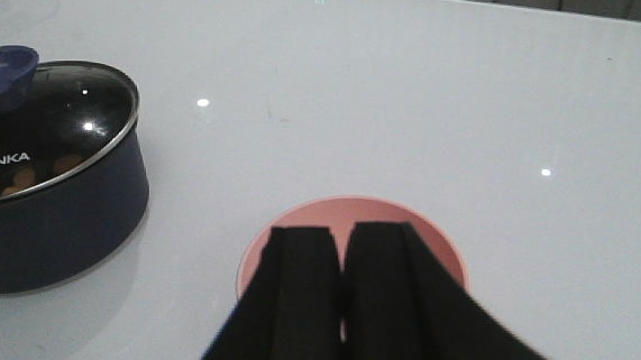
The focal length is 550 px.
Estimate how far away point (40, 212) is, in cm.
35.1
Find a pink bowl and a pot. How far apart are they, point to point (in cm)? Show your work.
Pink bowl: pixel (338, 213), depth ≈ 37.9 cm
Pot: pixel (61, 182), depth ≈ 35.0 cm
Gap across the image ≈ 17.7 cm
Depth gap = 37.9 - 35.0 = 2.9 cm
Total distance = √(gap across the image² + depth gap²) = √(17.7² + 2.9²) = 17.9 cm
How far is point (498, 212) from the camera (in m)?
0.452
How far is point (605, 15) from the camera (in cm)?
100.1
